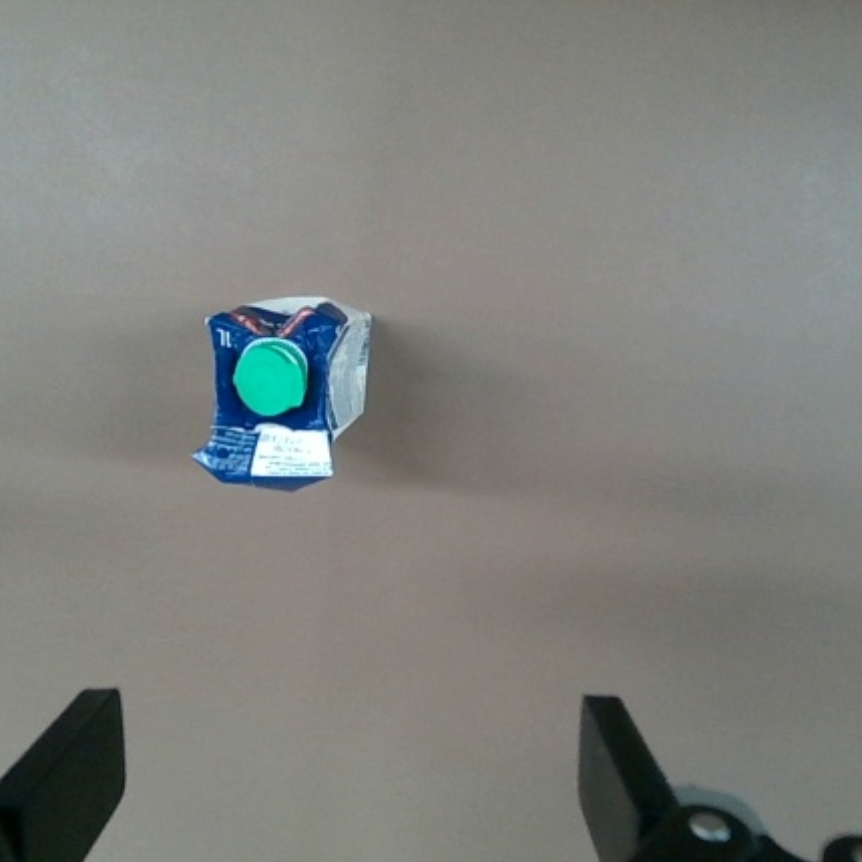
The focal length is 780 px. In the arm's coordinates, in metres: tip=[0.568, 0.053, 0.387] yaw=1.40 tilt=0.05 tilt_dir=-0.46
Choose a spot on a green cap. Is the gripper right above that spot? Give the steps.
Green cap: pixel (270, 378)
Where the gripper would land: (397, 428)
Offset right in the picture ~ -0.050 m
Offset up in the picture ~ 0.054 m
Picture right, in the arm's axes = (cos(yaw), sin(yaw)) = (cos(1.40), sin(1.40)) = (0.170, 0.985)
Picture up, in the arm's axes = (-sin(yaw), cos(yaw)) = (-0.985, 0.170)
Move = offset right * picture right + offset up * picture up = -0.050 * (0.170, 0.985) + 0.054 * (-0.985, 0.170) = (-0.062, -0.040) m
New position = tip + move = (0.568, 0.053) + (-0.062, -0.040) = (0.506, 0.013) m
Distance to move = sqrt((-0.062)**2 + (-0.040)**2) = 0.074 m
Lined up (within 0.02 m)? 0.074 >= 0.02, so no
